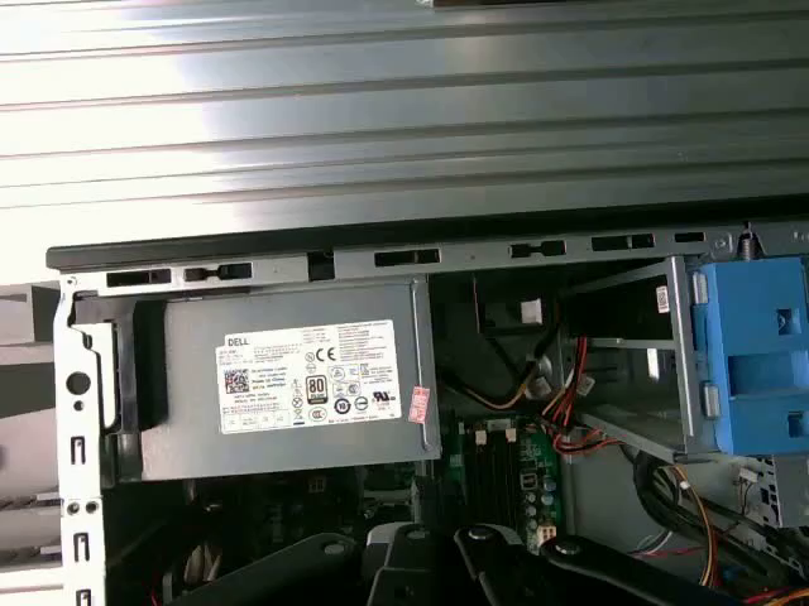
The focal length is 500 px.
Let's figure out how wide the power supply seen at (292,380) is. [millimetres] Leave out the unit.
77
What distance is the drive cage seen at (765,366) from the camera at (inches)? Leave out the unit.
8.3
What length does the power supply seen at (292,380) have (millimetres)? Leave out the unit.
114
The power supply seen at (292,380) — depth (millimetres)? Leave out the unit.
215
